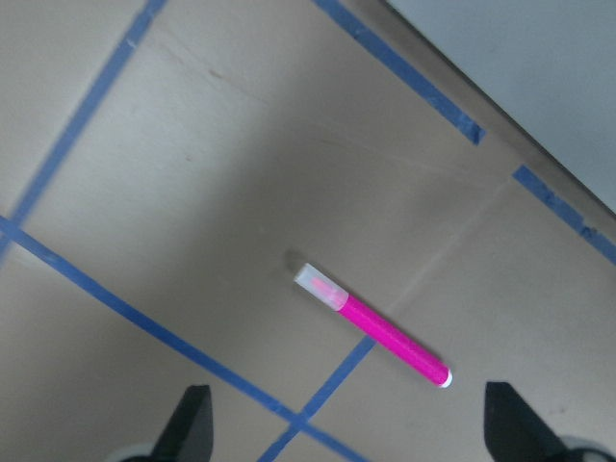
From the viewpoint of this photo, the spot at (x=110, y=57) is twenty-seven centimetres away.
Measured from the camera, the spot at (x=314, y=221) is thirty centimetres away.
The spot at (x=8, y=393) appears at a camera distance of thirty-three centimetres.
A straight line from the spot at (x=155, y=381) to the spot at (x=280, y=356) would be ten centimetres long.
